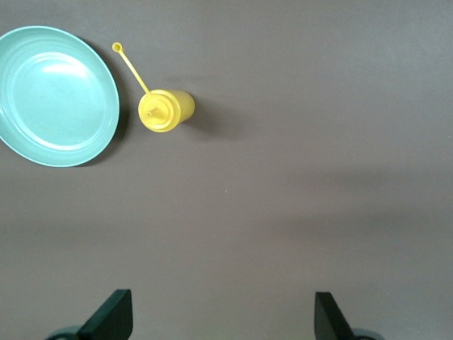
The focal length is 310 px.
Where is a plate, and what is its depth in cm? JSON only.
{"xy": [53, 98], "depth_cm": 47.0}
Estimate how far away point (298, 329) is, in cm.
60.8
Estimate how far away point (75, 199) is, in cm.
52.2
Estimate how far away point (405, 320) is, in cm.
60.8
